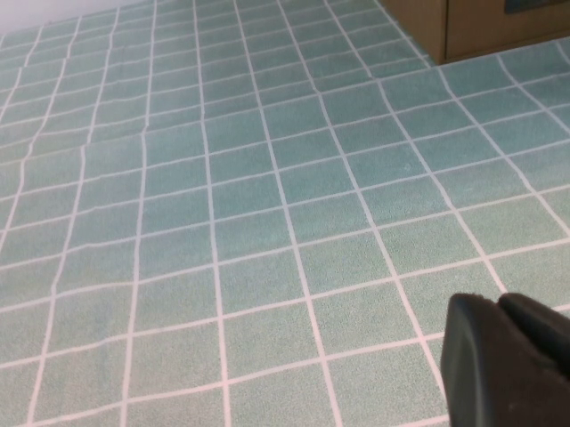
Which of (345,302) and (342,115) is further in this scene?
(342,115)

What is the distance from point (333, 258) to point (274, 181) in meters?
0.08

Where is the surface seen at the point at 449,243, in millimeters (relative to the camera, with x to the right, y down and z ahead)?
(86, 13, 288)

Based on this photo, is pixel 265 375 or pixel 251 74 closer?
pixel 265 375

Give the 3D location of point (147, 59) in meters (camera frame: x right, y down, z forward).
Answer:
(-0.140, -0.160, 0.545)

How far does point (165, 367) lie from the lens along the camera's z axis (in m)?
0.26

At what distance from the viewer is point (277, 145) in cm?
38.6

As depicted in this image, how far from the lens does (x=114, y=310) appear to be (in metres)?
0.30

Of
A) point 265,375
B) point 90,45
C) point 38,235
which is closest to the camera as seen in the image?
point 265,375

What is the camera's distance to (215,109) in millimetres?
441

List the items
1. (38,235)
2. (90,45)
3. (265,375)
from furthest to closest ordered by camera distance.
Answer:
(90,45)
(38,235)
(265,375)

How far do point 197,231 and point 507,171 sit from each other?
7.42 inches

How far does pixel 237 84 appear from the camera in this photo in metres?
0.47

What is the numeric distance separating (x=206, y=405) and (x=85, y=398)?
0.06m

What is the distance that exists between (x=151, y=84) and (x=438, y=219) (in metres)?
0.31

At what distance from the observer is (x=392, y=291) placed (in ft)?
0.89

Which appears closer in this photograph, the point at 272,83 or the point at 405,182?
the point at 405,182

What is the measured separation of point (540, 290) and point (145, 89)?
375 millimetres

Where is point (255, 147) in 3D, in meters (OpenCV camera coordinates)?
(-0.023, -0.052, 0.390)

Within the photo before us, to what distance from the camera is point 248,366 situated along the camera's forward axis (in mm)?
256

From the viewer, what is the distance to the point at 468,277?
0.884ft

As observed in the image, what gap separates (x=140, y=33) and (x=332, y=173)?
36.1cm

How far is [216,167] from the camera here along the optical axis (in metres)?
0.38
